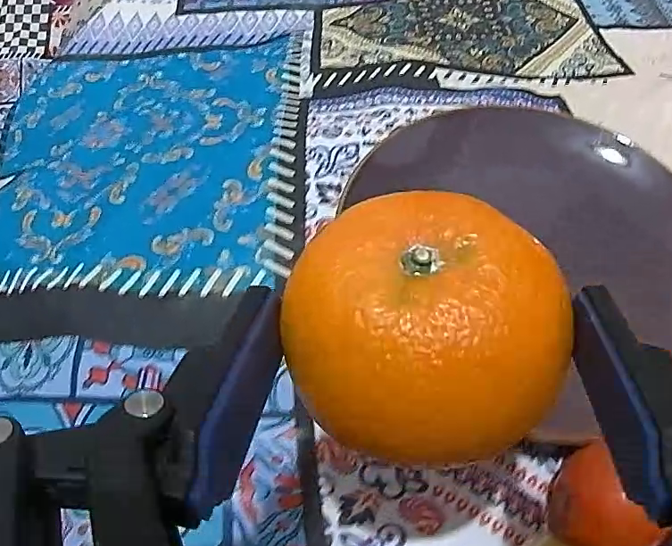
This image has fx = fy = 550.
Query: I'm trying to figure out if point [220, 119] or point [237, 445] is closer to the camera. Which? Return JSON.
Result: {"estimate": "point [237, 445]"}
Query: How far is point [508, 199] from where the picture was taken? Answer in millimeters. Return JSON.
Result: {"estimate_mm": 268}
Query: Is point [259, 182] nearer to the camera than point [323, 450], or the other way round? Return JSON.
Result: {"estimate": "point [323, 450]"}
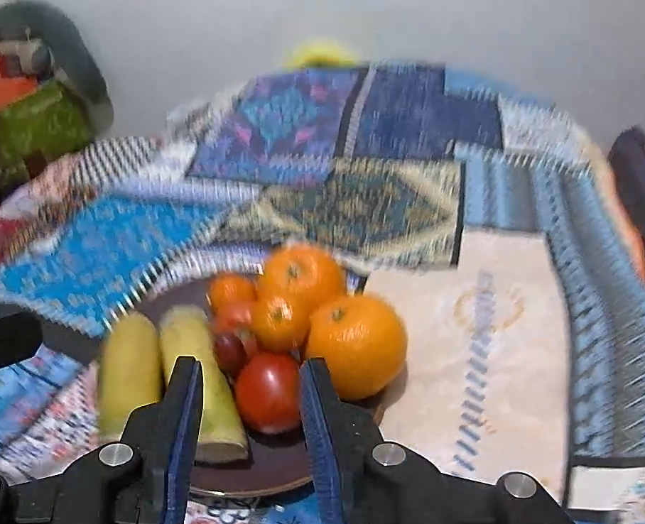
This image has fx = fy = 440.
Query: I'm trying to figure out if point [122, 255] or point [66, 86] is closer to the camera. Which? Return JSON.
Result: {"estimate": "point [122, 255]"}
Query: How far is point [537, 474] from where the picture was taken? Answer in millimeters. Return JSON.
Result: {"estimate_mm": 210}
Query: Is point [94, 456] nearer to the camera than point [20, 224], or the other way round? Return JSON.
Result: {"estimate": "point [94, 456]"}
